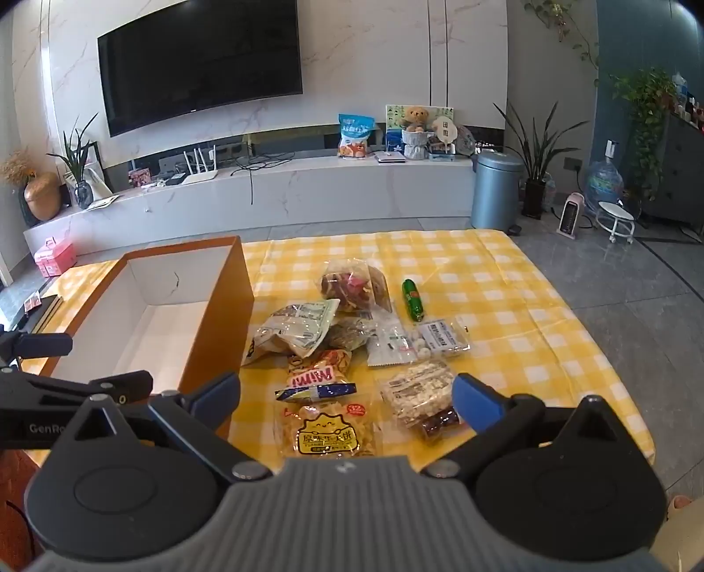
- From where this photo was taken, how far away is pixel <367, 368>?
a: 0.40 metres
b: 0.11 metres
c: 0.21 metres
d: 0.06 metres
- a
- From where this photo was taken, how far away is pixel <313, 210>?
a: 1.65 metres
b: 3.16 metres
- a
- From where this photo was taken, how far away is pixel <584, 138>?
a: 0.96 metres
b: 1.61 metres
- b
- From where this photo was taken, how far away is pixel <313, 563>?
a: 0.06 metres
b: 0.03 metres
c: 0.10 metres
- b
- From where this photo was taken, how far away is pixel <521, 129>?
a: 1.58 metres
b: 2.52 metres
c: 0.98 metres
d: 0.61 metres
- a
- From where this photo was taken, how far away is pixel <265, 36>?
a: 0.49 metres
b: 1.21 metres
c: 0.77 metres
- b
